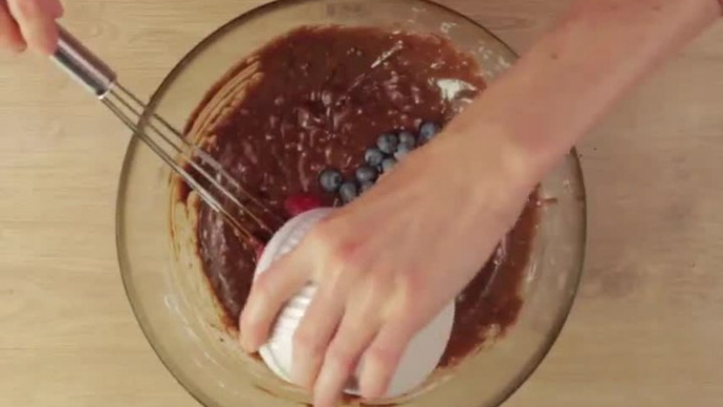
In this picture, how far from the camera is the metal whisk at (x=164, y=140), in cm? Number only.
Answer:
89.9
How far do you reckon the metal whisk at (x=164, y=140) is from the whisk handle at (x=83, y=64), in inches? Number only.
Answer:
3.8
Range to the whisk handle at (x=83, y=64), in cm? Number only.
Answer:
81.2
